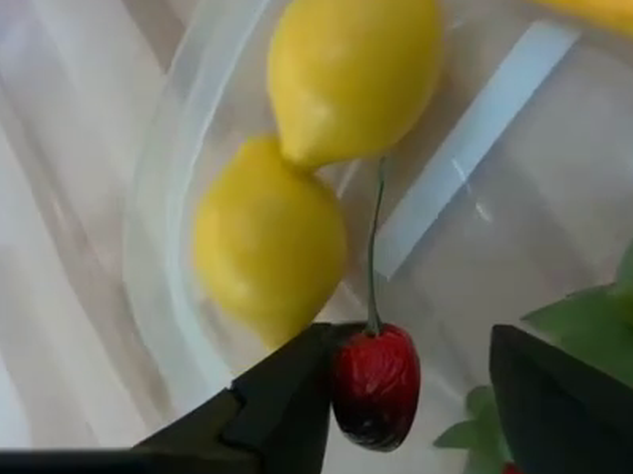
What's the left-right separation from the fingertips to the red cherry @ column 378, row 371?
left by 0.3 in
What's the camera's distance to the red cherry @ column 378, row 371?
3.8 in
